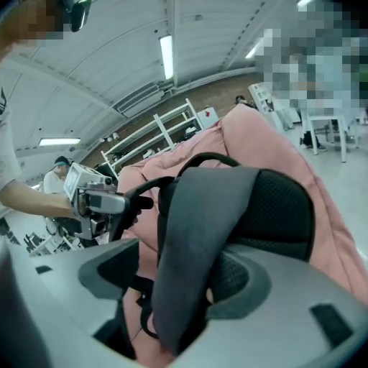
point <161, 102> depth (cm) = 298.0
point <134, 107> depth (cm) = 257.6
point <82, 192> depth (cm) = 16.1
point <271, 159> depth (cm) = 21.1
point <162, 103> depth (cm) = 305.9
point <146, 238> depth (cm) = 36.7
